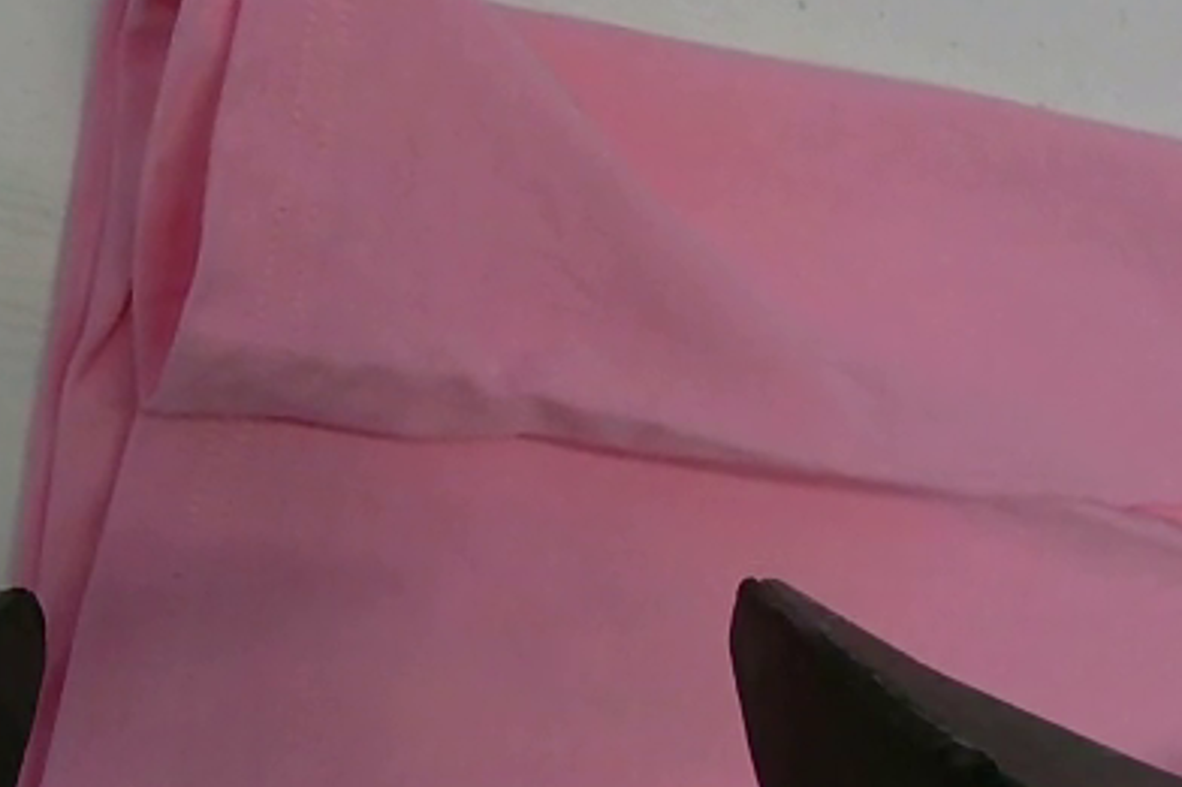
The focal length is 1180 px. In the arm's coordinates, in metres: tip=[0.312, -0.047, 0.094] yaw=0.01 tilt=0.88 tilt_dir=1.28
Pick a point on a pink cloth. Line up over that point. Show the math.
Pink cloth: at (489, 330)
Spot straight below the gripper: (263, 528)
Error right in the image ≈ 0.037 m
Error up in the image ≈ 0.038 m
Image right, in the arm's axes = (cos(yaw), sin(yaw)) = (cos(0.01), sin(0.01)) = (1.000, 0.010)
Image up, in the arm's axes = (-sin(yaw), cos(yaw)) = (-0.010, 1.000)
Move = error right · image right + error up · image up = 0.037 · (1.000, 0.010) + 0.038 · (-0.010, 1.000) = (0.037, 0.038) m
Goal = tip + move = (0.312, -0.047) + (0.037, 0.038) = (0.349, -0.009) m
Length of the move = √(0.037² + 0.038²) = 0.053 m
Already lined up (within 0.02 m)? 0.053 ≥ 0.02, so no
